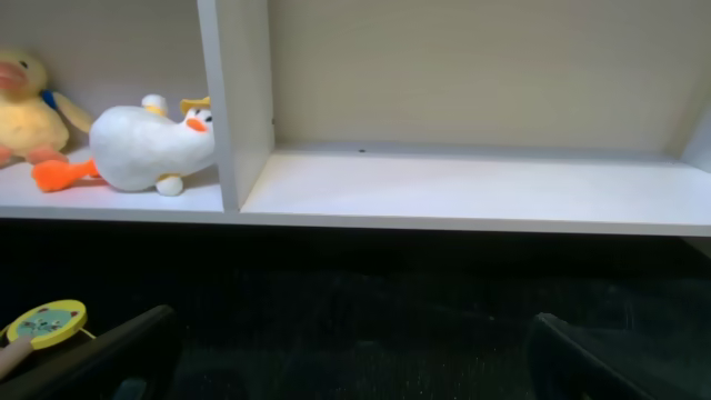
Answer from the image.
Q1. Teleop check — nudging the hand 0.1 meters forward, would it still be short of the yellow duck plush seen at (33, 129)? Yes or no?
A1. Yes

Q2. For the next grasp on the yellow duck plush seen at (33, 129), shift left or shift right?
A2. Left

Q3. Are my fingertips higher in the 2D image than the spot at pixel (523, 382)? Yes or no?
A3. Yes

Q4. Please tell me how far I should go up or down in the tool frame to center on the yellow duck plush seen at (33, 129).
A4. Down 0.037 meters

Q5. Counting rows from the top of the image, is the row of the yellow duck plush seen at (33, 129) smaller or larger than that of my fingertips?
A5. Smaller

